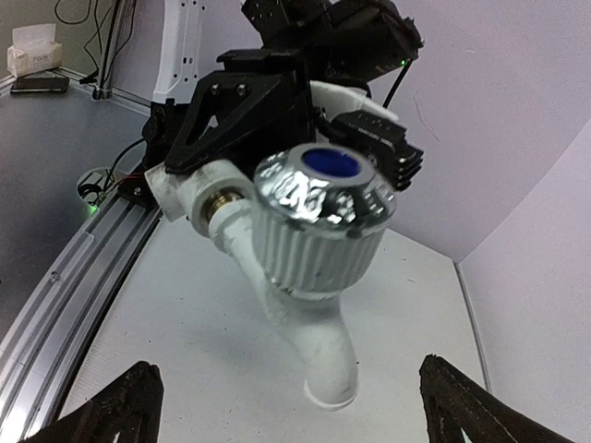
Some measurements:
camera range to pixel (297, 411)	14.3 inches.
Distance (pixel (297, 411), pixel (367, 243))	14.8 inches.
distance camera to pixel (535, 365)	18.7 inches.
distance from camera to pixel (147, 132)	18.3 inches.
